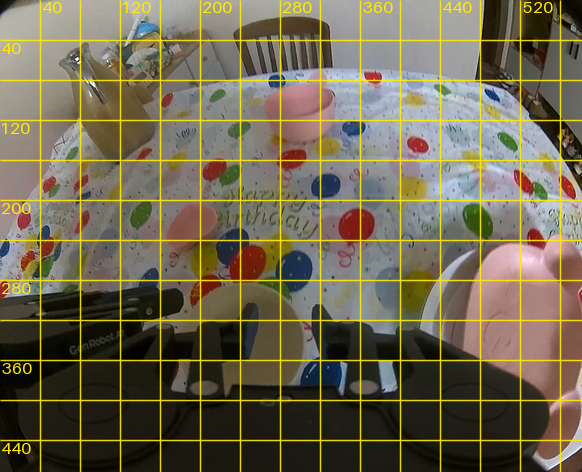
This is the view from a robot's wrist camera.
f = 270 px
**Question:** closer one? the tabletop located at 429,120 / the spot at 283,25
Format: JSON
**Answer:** {"value": "tabletop located at 429,120"}

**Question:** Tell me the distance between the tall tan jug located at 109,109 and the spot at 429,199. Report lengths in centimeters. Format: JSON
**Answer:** {"value_cm": 60.2}

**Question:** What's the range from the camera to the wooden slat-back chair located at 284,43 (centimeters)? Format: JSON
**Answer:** {"value_cm": 98.0}

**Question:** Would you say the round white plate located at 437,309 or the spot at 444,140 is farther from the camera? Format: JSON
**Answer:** {"value": "spot at 444,140"}

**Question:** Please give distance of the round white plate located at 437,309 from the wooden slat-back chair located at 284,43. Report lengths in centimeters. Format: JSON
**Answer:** {"value_cm": 125.0}

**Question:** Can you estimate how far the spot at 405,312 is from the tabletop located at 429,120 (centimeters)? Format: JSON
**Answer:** {"value_cm": 34.7}

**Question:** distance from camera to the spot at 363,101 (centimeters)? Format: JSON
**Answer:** {"value_cm": 44.0}

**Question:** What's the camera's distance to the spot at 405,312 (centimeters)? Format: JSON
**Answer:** {"value_cm": 25.3}

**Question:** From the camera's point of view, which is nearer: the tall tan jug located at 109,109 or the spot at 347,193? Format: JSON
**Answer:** {"value": "spot at 347,193"}

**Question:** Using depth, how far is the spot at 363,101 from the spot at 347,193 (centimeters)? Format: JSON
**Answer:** {"value_cm": 23.5}

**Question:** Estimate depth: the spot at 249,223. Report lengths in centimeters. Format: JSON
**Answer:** {"value_cm": 34.7}

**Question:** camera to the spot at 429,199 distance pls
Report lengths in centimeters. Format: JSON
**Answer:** {"value_cm": 31.2}

